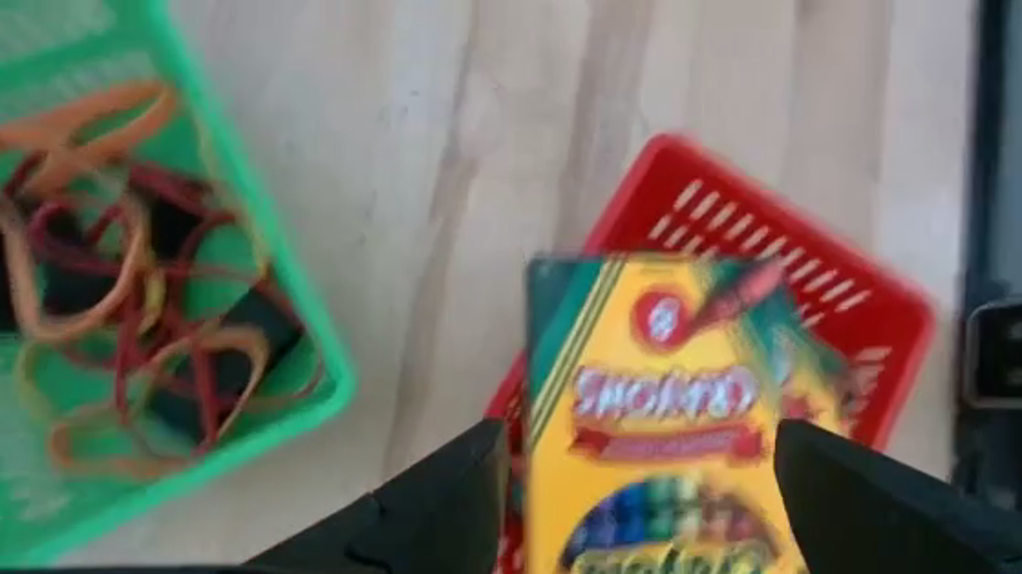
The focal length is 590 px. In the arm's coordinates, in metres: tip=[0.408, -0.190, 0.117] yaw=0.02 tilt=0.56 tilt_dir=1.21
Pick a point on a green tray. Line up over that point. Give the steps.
Green tray: at (79, 44)
Going straight down, the gripper lands at: (585, 437)
Error right in the image ≈ -0.154 m
Error up in the image ≈ 0.121 m
Image right, in the arm's axes = (cos(yaw), sin(yaw)) = (cos(0.02), sin(0.02)) = (1.000, 0.020)
Image up, in the arm's axes = (-sin(yaw), cos(yaw)) = (-0.020, 1.000)
Move = error right * image right + error up * image up = -0.154 * (1.000, 0.020) + 0.121 * (-0.020, 1.000) = (-0.156, 0.118) m
Goal = tip + move = (0.408, -0.190) + (-0.156, 0.118) = (0.252, -0.072) m
Distance to move = sqrt((-0.156)^2 + 0.118^2) = 0.196 m
Already lined up (within 0.02 m)? 0.196 >= 0.02, so no
